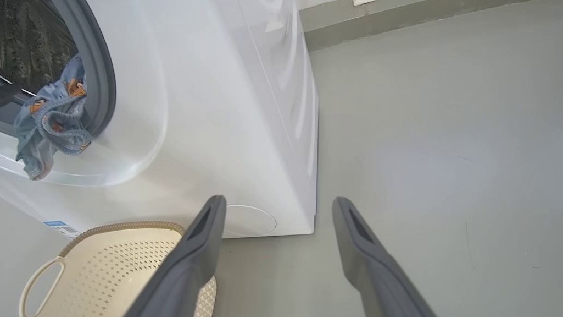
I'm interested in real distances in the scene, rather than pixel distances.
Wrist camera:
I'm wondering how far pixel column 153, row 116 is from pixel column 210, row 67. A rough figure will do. That's roughly 0.11m.
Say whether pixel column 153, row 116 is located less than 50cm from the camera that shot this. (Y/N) Y
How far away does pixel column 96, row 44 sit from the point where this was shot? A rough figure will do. About 0.25m.
